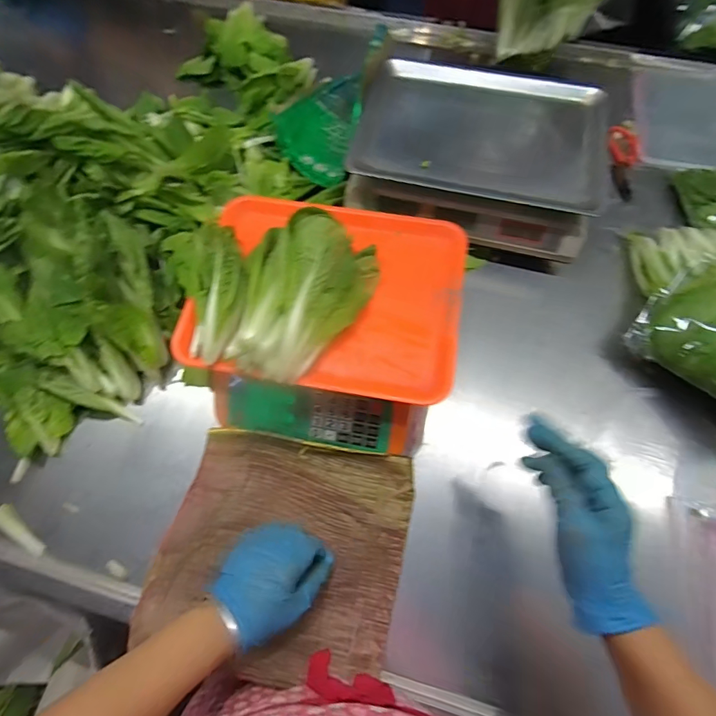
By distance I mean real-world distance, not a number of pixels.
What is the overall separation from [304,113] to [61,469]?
2.109ft

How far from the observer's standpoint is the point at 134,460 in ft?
1.66

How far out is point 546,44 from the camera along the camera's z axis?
2.301 feet

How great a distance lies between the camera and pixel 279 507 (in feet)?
1.60

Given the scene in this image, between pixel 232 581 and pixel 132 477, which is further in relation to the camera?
pixel 132 477

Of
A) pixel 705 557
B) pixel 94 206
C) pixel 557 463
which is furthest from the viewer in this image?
pixel 94 206

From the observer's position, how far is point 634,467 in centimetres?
50.2

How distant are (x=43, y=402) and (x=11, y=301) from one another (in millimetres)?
131

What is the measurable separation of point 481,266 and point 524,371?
6.69 inches

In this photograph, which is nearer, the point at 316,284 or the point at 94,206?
the point at 316,284

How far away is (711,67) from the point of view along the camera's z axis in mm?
739

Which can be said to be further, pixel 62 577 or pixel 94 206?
pixel 94 206

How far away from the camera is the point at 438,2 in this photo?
0.99 m

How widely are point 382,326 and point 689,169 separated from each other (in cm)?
58.1

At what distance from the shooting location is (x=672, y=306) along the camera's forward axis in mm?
510

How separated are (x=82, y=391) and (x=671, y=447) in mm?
748

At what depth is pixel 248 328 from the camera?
1.305 feet

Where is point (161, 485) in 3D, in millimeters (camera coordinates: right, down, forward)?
(-241, 156, 496)

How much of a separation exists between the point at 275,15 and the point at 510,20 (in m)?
0.48

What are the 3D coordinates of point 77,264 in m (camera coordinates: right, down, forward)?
(-0.357, -0.118, 0.515)

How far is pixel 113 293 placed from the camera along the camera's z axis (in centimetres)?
49.8

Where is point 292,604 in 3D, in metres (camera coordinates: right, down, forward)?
(-0.063, 0.235, 0.387)

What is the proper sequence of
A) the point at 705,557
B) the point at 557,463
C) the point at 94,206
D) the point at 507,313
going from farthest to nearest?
the point at 507,313 → the point at 94,206 → the point at 705,557 → the point at 557,463
